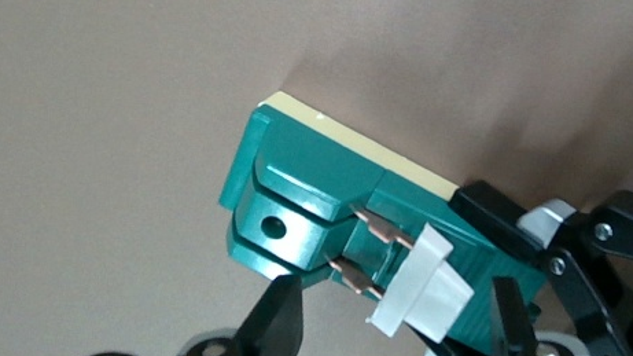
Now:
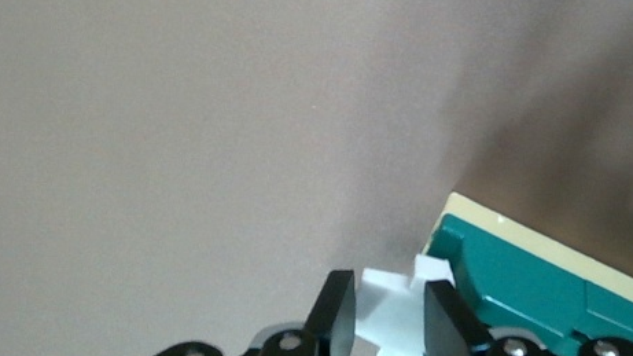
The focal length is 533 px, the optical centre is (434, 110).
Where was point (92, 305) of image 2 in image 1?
out of view
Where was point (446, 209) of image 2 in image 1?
[265, 101]
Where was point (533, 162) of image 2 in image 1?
[349, 63]
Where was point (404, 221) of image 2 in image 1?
[238, 121]
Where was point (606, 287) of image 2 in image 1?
[407, 178]
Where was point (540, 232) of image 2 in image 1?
[358, 132]
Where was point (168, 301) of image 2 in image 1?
[22, 204]
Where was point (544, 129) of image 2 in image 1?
[357, 31]
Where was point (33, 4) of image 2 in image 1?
out of view
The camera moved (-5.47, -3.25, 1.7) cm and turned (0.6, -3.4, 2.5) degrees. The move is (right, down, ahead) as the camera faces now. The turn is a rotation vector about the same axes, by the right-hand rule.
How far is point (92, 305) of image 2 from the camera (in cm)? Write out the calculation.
Same point in image 1: out of view, so can't triangulate
Estimated depth ≈ 25.2 cm
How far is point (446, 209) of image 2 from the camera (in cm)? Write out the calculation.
Same point in image 1: (265, 101)
Lens distortion: small
With the camera's turn undone = (265, 101) rotated by (-0.6, 3.4, -2.5) degrees = (299, 113)
Disparity in x = 299 − 446 = -147 px
Pixels from centre = 299 − 434 = -135 px
Depth = (focal length × move right − pixels from centre × move ahead) ÷ disparity = (533 × (-5.47) − (-135) × 1.7) ÷ (-147) = (-2915.51 − (-229.5)) ÷ (-147) = -2686.01 ÷ (-147) = 18.3 cm
